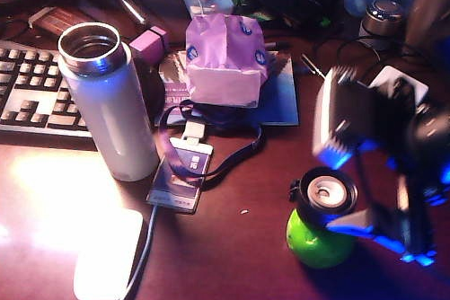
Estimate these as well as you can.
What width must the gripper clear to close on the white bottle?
Approx. 6.6 cm.
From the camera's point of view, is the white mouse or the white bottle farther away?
The white mouse.
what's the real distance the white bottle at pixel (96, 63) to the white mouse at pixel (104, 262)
Approx. 21.8 cm.
